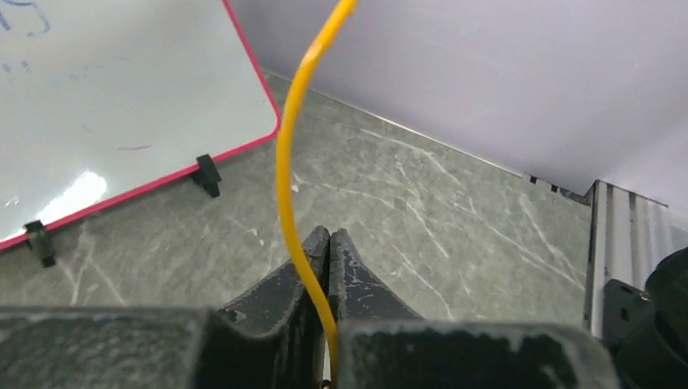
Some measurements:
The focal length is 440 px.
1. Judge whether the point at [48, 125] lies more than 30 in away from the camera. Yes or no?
No
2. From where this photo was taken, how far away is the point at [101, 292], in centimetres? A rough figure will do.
36 cm
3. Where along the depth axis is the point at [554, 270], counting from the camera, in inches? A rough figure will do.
18 in
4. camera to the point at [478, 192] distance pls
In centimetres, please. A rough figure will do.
54 cm
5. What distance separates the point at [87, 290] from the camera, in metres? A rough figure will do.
0.36 m
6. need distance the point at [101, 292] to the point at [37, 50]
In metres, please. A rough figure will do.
0.22 m
